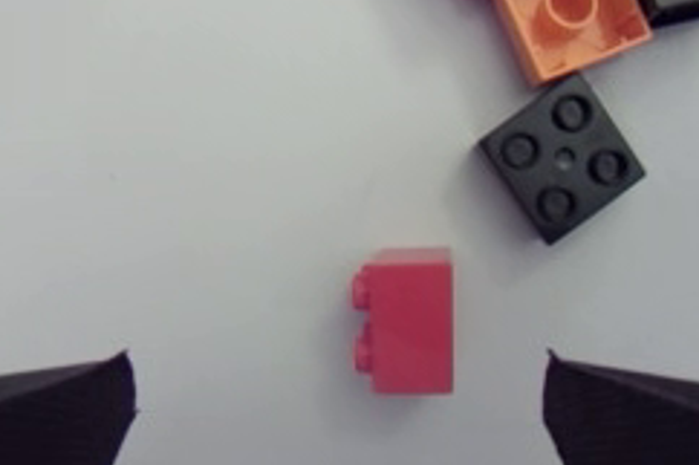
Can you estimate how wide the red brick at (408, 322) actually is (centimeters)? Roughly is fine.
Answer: 2 cm
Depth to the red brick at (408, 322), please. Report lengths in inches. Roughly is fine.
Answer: 6 in
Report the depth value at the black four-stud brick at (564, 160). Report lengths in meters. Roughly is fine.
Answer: 0.15 m
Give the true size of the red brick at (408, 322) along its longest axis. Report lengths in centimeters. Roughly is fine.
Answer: 3 cm
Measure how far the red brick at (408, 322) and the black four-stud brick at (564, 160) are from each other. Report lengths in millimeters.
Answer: 55 mm
